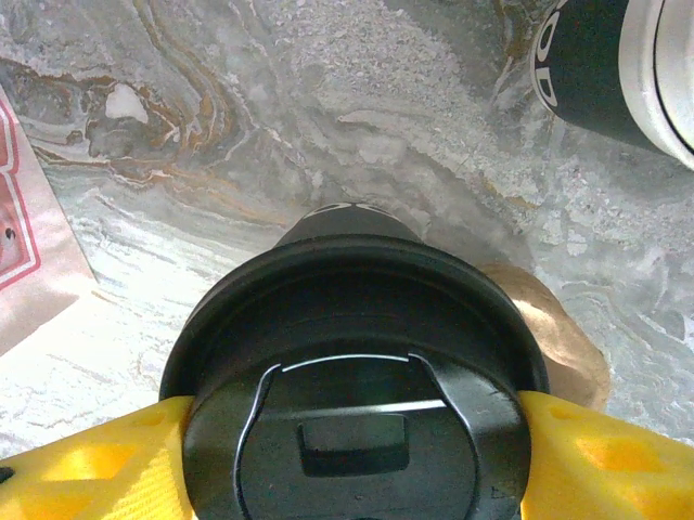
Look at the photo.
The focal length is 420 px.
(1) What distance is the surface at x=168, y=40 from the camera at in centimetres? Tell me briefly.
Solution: The surface at x=168, y=40 sits about 20.5 cm away.
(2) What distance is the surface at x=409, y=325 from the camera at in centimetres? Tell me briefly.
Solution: The surface at x=409, y=325 sits about 7.8 cm away.
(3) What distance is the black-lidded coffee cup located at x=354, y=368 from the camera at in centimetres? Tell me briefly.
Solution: The black-lidded coffee cup located at x=354, y=368 sits about 7.5 cm away.
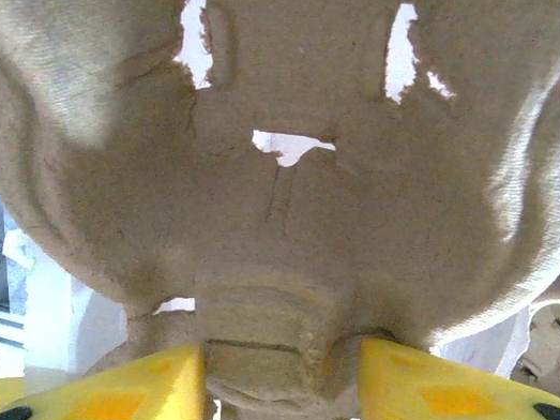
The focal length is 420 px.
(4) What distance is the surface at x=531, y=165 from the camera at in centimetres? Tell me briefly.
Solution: The surface at x=531, y=165 sits about 6.9 cm away.
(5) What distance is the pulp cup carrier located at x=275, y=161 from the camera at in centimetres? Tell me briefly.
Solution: The pulp cup carrier located at x=275, y=161 sits about 10.6 cm away.
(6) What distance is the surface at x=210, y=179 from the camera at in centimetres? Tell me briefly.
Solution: The surface at x=210, y=179 sits about 10.3 cm away.
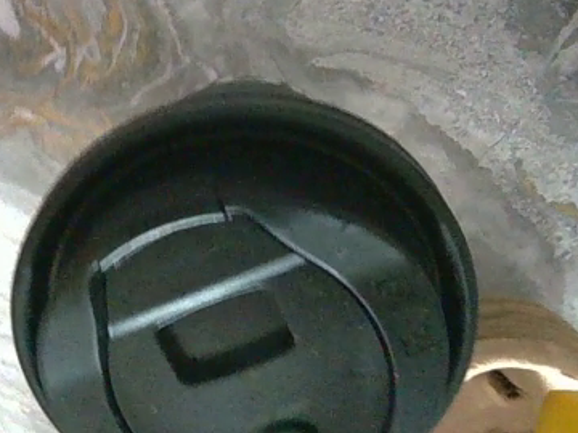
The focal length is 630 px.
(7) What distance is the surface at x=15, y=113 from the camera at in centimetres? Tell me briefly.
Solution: The surface at x=15, y=113 sits about 21.0 cm away.
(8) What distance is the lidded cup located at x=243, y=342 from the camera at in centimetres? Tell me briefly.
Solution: The lidded cup located at x=243, y=342 sits about 10.3 cm away.
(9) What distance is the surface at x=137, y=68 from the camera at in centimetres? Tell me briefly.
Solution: The surface at x=137, y=68 sits about 20.7 cm away.
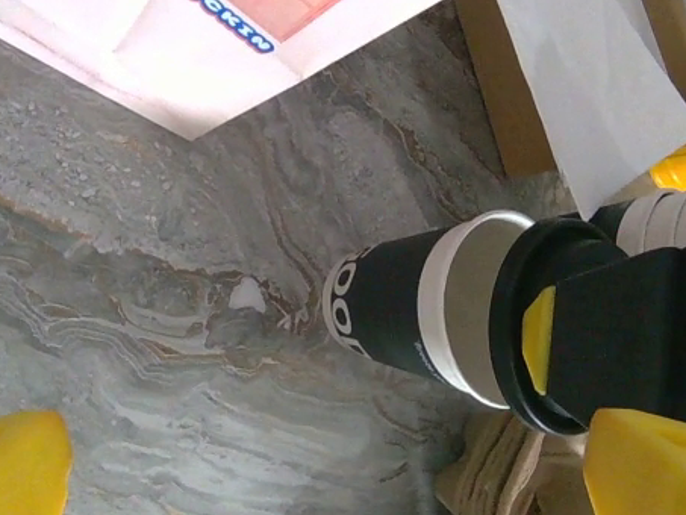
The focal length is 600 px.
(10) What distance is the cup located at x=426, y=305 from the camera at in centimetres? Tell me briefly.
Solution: The cup located at x=426, y=305 sits about 25.9 cm away.
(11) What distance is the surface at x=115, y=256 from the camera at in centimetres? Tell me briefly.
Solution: The surface at x=115, y=256 sits about 27.8 cm away.
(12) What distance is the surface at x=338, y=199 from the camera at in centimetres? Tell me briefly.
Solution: The surface at x=338, y=199 sits about 35.5 cm away.
